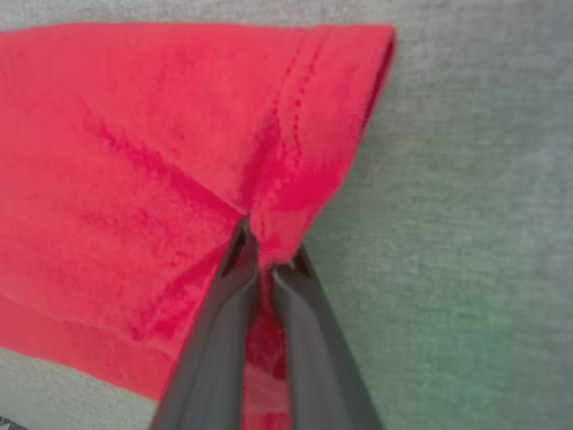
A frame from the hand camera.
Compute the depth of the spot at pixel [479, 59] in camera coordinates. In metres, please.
0.083
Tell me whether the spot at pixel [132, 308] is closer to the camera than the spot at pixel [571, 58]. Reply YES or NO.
NO
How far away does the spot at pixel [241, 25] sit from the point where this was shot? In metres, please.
0.093
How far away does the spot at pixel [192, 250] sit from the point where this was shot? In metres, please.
0.110
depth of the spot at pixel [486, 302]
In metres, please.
0.094
